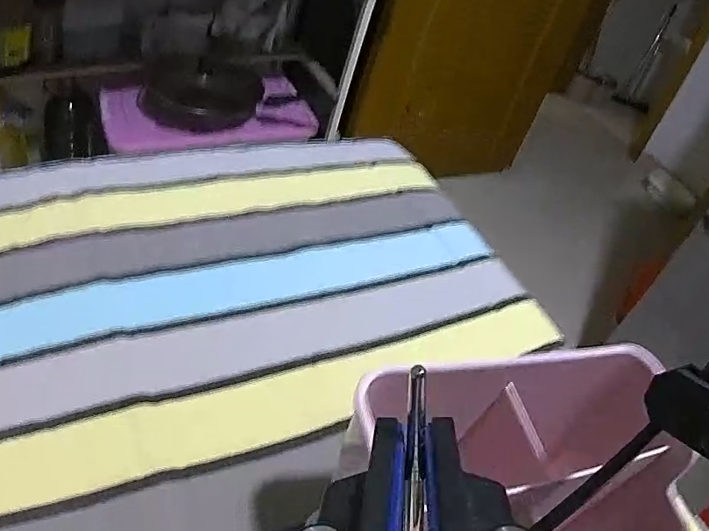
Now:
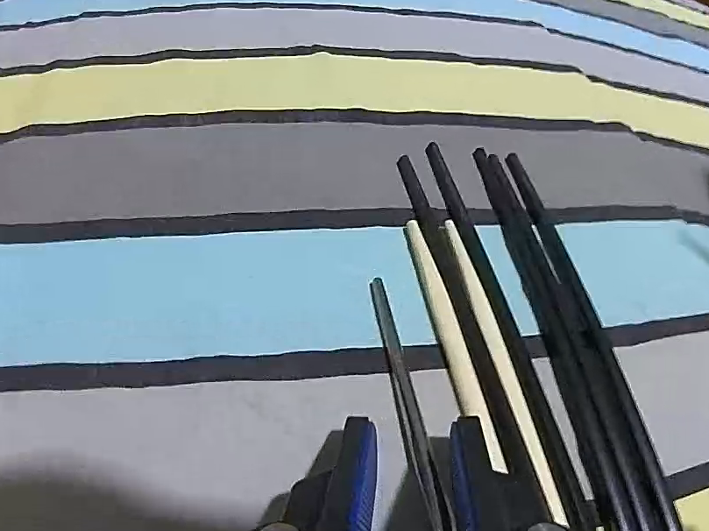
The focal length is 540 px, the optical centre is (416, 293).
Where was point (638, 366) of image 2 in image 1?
out of view
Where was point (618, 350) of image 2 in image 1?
out of view
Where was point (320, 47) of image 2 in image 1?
out of view
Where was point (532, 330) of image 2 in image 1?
out of view
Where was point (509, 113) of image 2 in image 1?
[69, 490]
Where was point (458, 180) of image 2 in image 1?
out of view
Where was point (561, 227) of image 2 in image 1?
out of view
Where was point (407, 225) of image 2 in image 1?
out of view
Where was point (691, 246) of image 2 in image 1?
out of view
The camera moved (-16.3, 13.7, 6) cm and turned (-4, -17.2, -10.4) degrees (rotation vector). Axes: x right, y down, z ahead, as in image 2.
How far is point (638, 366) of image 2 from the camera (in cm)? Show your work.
In image 1: out of view, so can't triangulate
Estimated depth ~ 15.8 cm
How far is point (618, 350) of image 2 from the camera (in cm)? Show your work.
In image 1: out of view, so can't triangulate
Estimated depth ~ 16.0 cm
